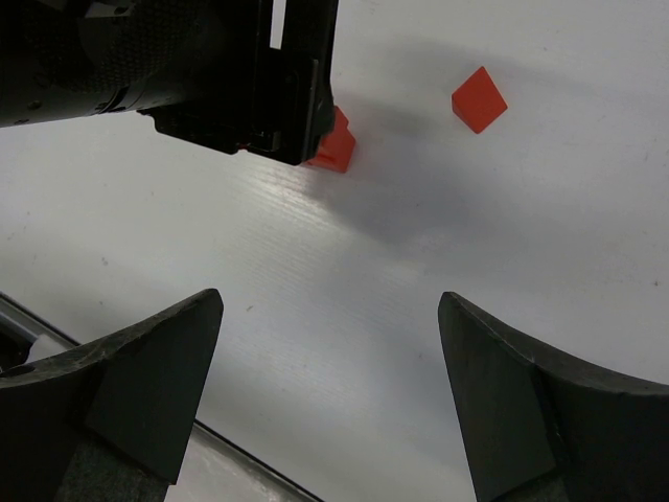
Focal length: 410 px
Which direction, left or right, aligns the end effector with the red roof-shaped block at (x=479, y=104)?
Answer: The answer is right.
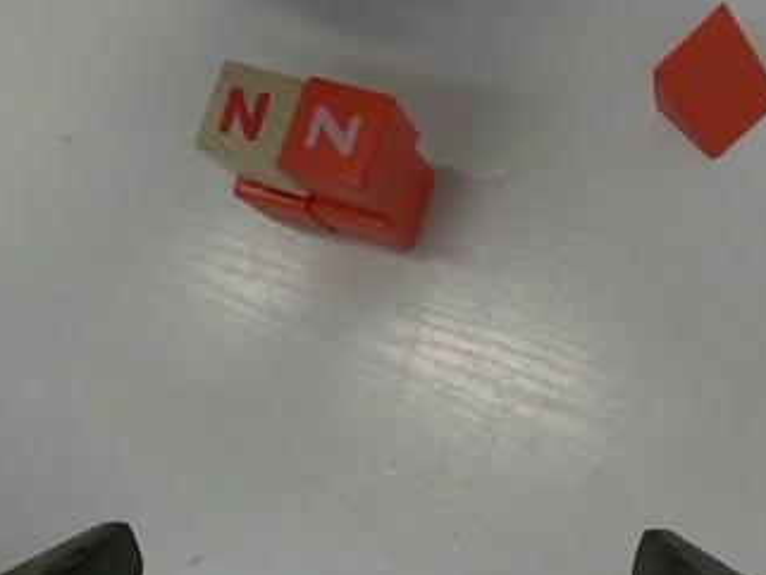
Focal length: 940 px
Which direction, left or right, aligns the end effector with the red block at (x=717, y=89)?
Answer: The answer is right.
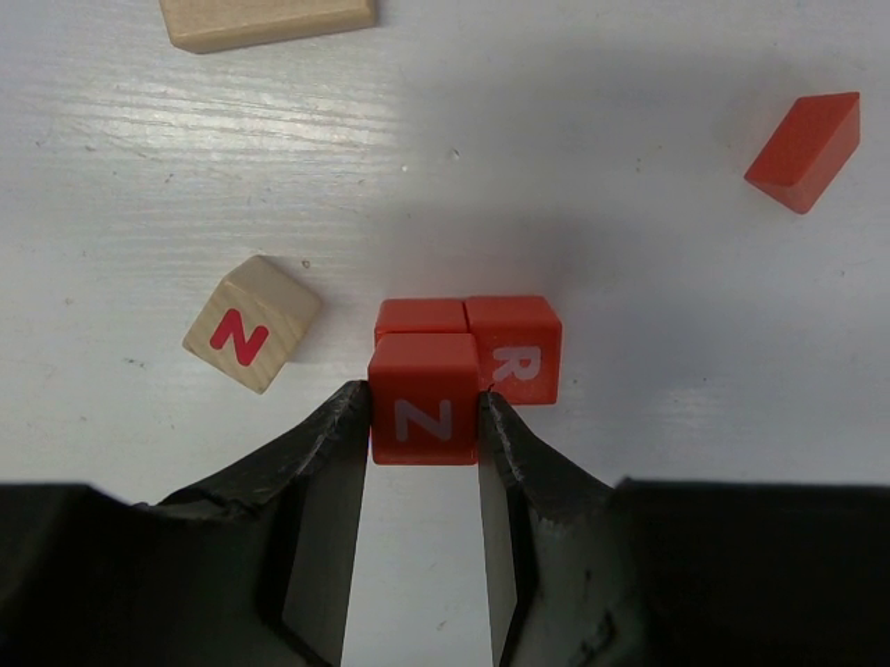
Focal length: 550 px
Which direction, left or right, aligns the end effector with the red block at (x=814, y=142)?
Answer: The answer is right.
